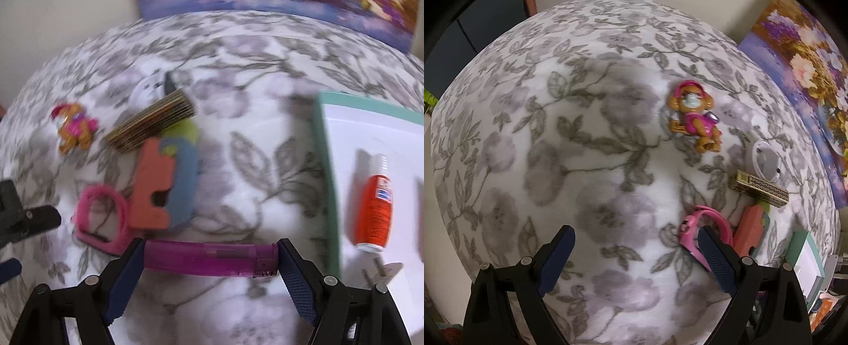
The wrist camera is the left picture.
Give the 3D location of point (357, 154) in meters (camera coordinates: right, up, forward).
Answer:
(0.122, 0.018, 0.133)

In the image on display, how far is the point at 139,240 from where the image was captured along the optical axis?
0.325ft

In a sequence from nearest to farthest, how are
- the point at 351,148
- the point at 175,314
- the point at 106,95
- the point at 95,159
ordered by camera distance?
the point at 175,314 → the point at 351,148 → the point at 95,159 → the point at 106,95

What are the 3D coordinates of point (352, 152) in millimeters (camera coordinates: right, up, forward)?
(117, 19, 134)

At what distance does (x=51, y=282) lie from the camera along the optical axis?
0.405ft

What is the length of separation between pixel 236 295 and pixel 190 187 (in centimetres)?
7.8

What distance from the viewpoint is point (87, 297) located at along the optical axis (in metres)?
0.051

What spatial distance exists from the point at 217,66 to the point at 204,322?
240 millimetres

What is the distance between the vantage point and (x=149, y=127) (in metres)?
0.151

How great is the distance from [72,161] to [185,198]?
5.86 inches

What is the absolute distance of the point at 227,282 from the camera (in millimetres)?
113

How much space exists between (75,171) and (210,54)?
0.671ft

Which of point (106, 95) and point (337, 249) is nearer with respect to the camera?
point (337, 249)

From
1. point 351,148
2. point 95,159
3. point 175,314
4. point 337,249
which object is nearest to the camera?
point 337,249

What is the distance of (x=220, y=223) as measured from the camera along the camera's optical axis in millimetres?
131

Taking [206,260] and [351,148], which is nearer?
[206,260]

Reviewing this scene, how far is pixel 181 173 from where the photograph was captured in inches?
5.21

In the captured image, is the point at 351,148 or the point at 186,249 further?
the point at 351,148

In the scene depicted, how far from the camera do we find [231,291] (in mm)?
110

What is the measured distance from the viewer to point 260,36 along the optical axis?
206mm

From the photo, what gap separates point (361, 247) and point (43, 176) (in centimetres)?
32.4

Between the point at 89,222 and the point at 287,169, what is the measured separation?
0.557 feet

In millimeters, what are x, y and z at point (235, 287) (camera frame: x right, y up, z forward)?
(16, -74, 111)
